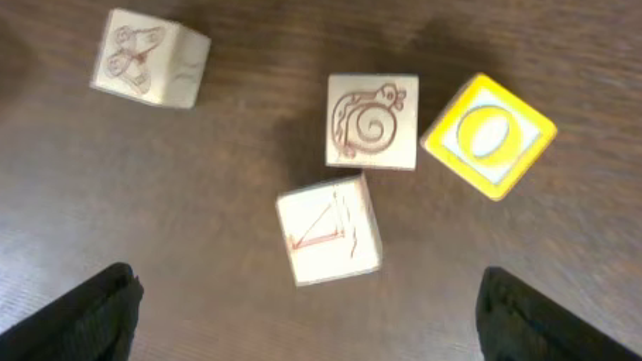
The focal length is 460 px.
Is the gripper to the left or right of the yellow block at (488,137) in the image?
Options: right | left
left
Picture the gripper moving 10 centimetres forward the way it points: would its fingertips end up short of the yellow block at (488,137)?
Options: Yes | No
No
